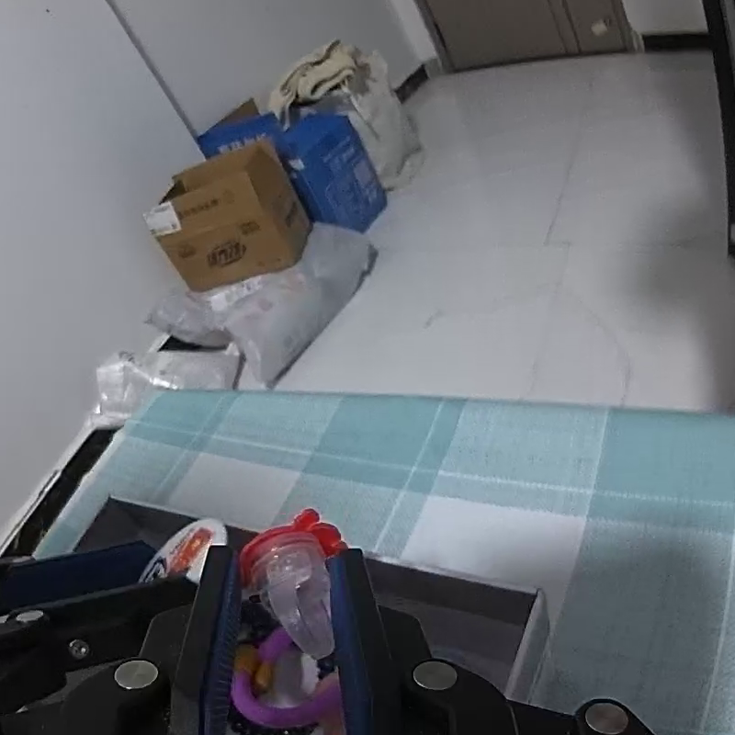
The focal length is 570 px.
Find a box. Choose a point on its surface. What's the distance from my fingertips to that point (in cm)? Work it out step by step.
Where the fingertips would meet: pixel (291, 573), depth ≈ 12.9 cm
Box: pixel (232, 220), depth ≈ 103.0 cm
Ahead = object depth − fingertip depth = 103.0 − 12.9 = 90.1 cm
Right of the fingertips ≈ -10.4 cm
Down from the fingertips ≈ -40.9 cm
Total distance = √(ahead² + right² + down²) = √(90.1² + (-10.4)² + (-40.9)²) = 99.5 cm
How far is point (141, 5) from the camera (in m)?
1.04
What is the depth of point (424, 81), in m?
2.06
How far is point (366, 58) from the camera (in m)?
1.23
